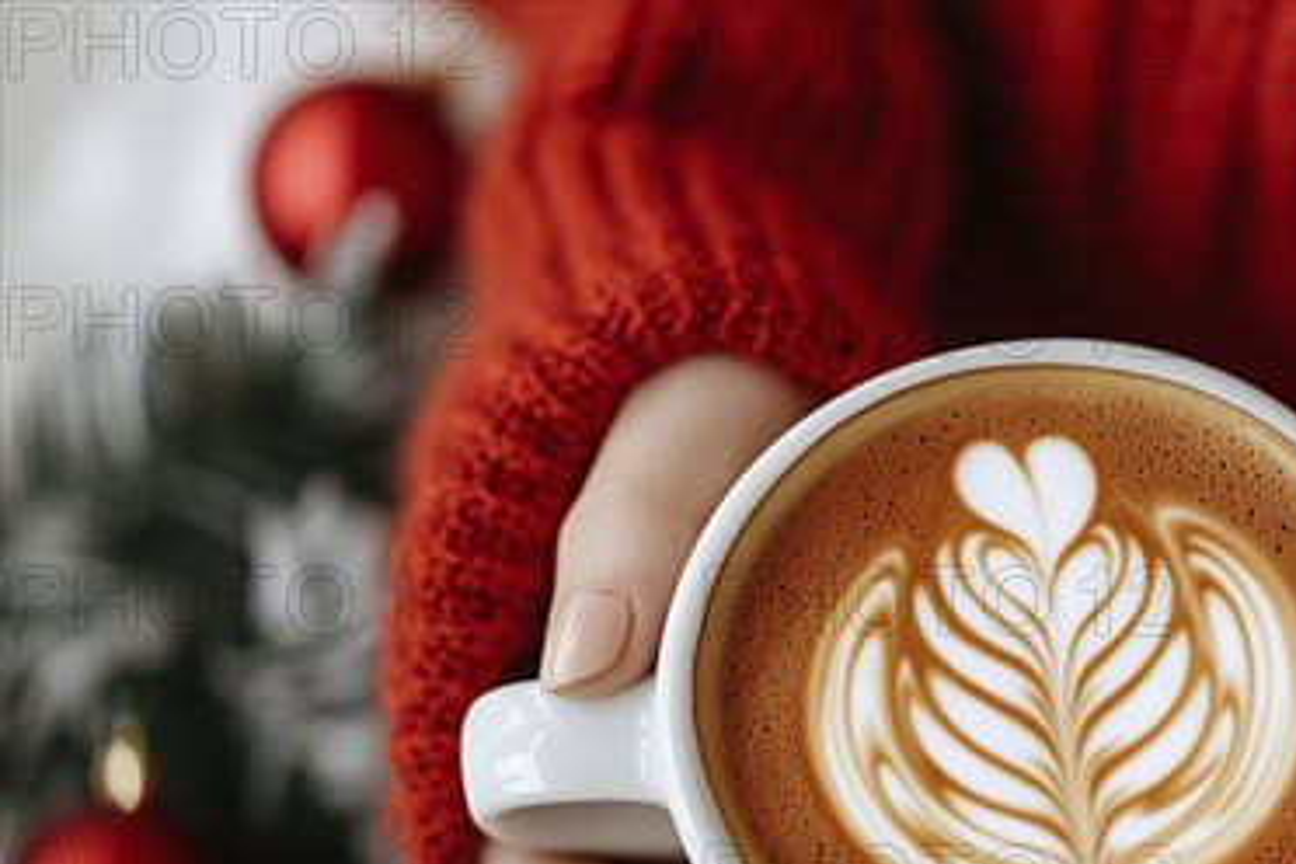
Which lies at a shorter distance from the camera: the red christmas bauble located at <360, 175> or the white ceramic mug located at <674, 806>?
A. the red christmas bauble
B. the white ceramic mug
B
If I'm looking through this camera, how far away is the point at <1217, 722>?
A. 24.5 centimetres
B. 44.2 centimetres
B
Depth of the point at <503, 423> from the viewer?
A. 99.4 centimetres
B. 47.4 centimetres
B
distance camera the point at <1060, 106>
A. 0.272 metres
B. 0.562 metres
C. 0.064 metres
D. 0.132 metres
B
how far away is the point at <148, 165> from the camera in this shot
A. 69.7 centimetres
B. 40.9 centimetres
A
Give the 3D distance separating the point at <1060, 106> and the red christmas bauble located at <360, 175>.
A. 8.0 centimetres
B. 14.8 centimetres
B
